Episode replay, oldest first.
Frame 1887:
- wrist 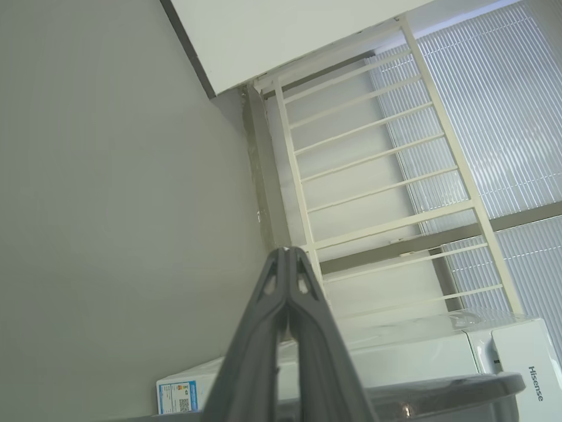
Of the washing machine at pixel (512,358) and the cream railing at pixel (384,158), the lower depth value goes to the washing machine.
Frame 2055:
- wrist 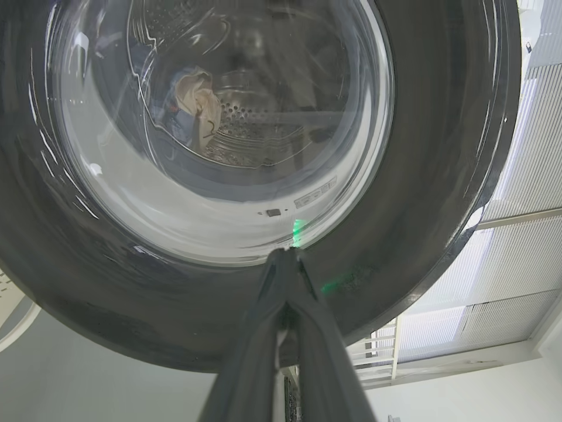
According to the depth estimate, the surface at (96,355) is sixty-two centimetres from the camera.
